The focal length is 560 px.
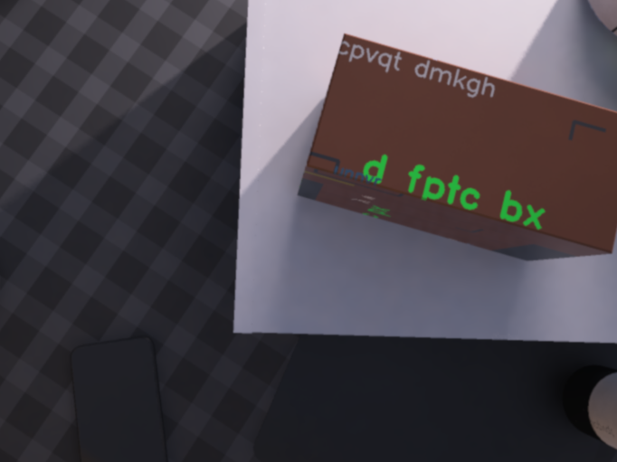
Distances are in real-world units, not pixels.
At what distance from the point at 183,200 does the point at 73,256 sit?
104 millimetres

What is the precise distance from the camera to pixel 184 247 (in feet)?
1.586

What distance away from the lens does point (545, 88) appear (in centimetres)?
32.6

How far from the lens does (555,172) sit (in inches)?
9.39

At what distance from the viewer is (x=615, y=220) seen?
0.238m

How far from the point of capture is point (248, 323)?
0.988 feet

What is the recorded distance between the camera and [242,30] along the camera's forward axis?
505 millimetres

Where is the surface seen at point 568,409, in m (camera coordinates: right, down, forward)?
(0.219, 0.150, 0.482)

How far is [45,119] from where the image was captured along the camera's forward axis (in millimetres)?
485

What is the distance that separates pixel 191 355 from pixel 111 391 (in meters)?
0.070

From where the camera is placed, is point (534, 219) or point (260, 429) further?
point (260, 429)

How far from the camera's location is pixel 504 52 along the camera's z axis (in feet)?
1.070

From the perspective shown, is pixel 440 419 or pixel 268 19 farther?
pixel 440 419

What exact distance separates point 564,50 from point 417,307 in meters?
0.174

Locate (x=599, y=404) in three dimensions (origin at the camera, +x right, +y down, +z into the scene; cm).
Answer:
(22.3, 13.3, 43.9)

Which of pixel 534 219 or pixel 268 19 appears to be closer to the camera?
pixel 534 219

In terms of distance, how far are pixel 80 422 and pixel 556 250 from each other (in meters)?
0.387
